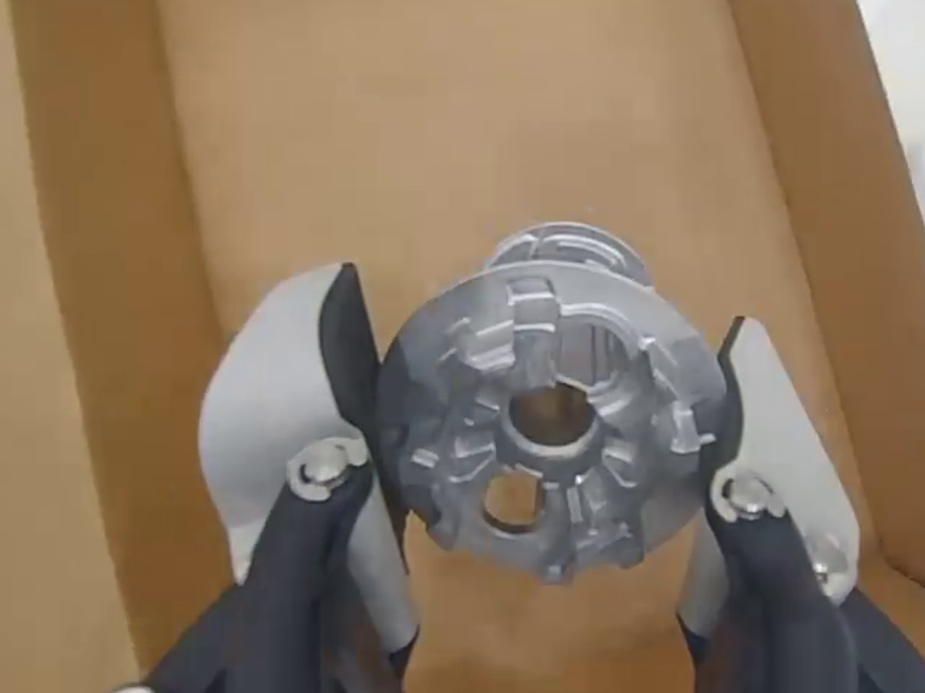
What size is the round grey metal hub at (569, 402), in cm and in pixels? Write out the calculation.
True span ≈ 5.6 cm
Edges: (422, 518), (680, 315)
Span in pixels = √((680 − 422)² + (518 − 315)²) = 328 px
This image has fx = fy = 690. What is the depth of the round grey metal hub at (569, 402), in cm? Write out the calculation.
Distance from the camera = focal length × true span ÷ span in pixels = 690 × 5.6 ÷ 328 = 11.8 cm
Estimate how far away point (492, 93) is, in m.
0.250
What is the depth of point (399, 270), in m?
0.244
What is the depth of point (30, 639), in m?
0.173
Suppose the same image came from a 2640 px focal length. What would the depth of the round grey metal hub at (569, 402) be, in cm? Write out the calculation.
Distance from the camera = focal length × true span ÷ span in pixels = 2640 × 5.6 ÷ 328 = 45.1 cm
